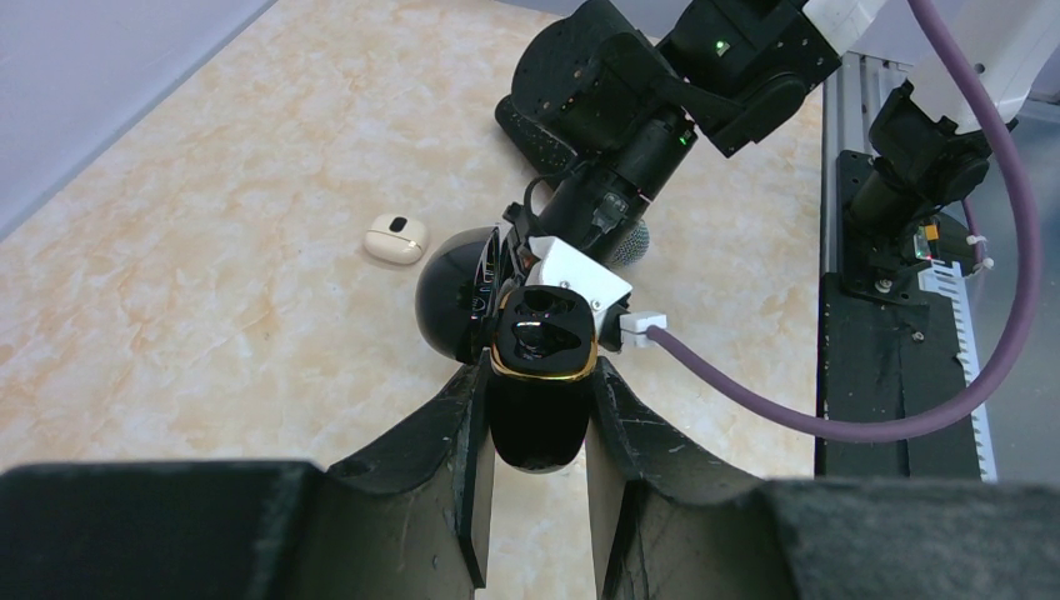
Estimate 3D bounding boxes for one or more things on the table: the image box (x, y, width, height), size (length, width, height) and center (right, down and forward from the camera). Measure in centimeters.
- white computer mouse: [365, 214, 64, 51]; [5.1, 3.8, 2.4]; [-11.6, -5.0, 48.1] cm

